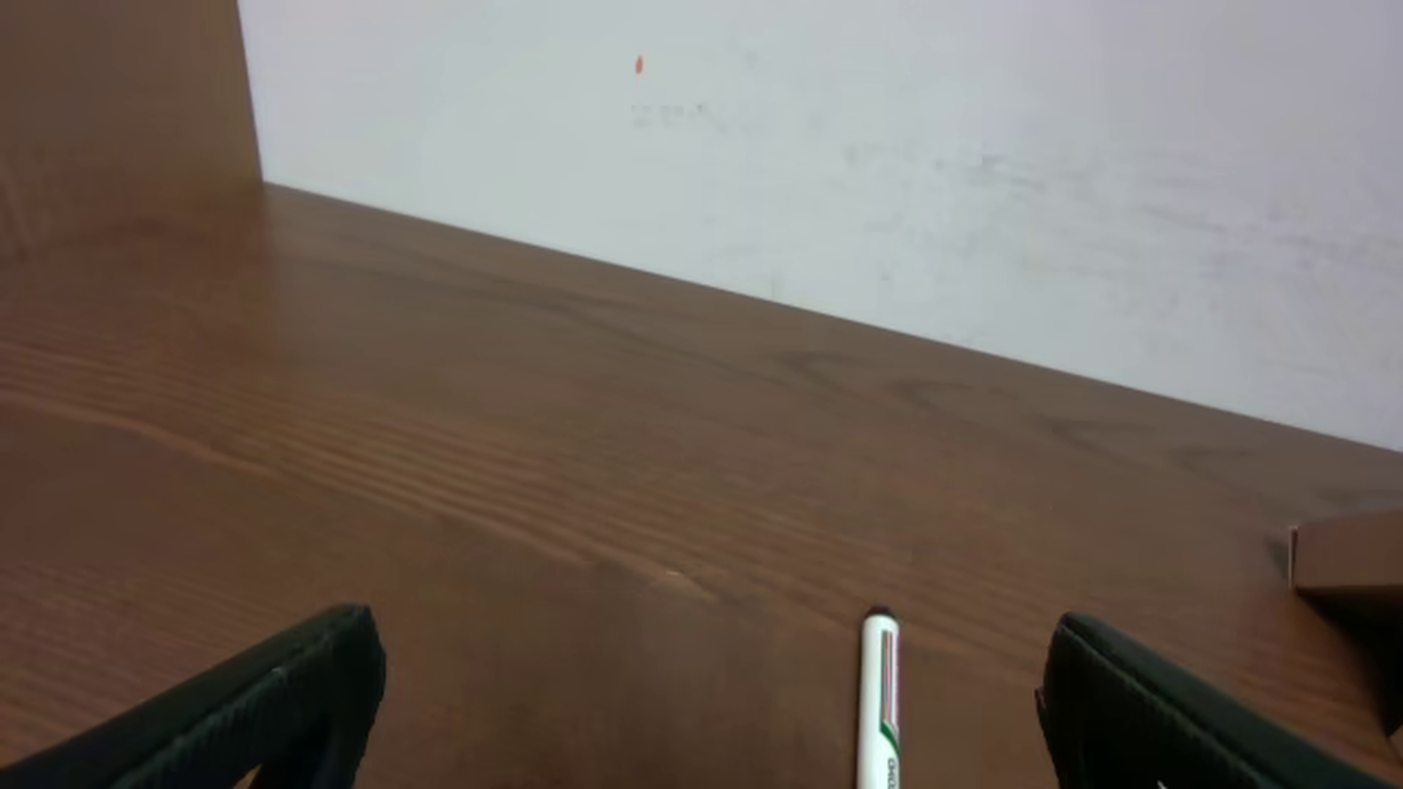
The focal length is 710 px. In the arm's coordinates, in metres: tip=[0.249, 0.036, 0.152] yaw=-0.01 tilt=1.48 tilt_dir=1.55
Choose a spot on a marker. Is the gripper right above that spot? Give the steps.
Marker: pixel (880, 735)
Where the gripper would land: below the picture
Gap right in the picture: about 0.091 m
Gap up in the picture: about 0.094 m
Picture right, in the arm's axes = (cos(yaw), sin(yaw)) = (cos(-0.01), sin(-0.01)) = (1.000, -0.010)
Picture up, in the arm's axes = (-sin(yaw), cos(yaw)) = (0.010, 1.000)
Move = gap right * picture right + gap up * picture up = 0.091 * (1.000, -0.010) + 0.094 * (0.010, 1.000) = (0.092, 0.093) m
Goal = tip + move = (0.249, 0.036) + (0.092, 0.093) = (0.341, 0.129) m
Length of the move = sqrt(0.092^2 + 0.093^2) = 0.131 m
Lined up (within 0.02 m)? 0.131 >= 0.02, so no
